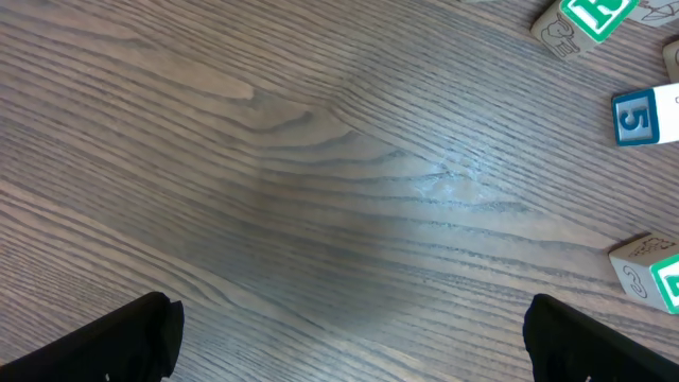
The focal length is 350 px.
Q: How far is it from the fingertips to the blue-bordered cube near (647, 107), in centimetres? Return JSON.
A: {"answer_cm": 20.4}
